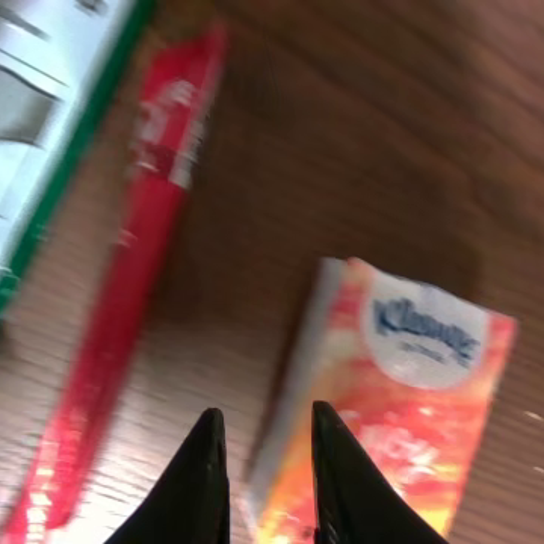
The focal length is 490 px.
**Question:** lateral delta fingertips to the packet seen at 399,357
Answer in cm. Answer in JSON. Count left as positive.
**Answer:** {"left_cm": -3.4}

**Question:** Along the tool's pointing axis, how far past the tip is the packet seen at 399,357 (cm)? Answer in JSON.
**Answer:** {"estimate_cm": 2.8}

